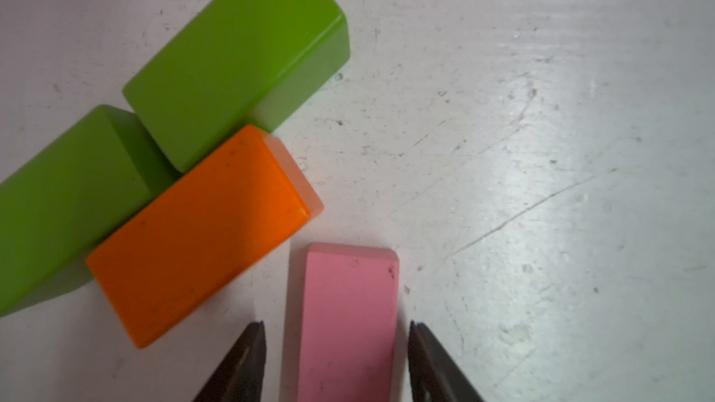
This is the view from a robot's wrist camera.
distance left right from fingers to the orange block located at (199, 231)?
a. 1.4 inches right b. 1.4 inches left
b. 1.4 inches left
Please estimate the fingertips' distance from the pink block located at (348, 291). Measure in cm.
1.7 centimeters
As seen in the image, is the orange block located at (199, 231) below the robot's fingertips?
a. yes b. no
b. no
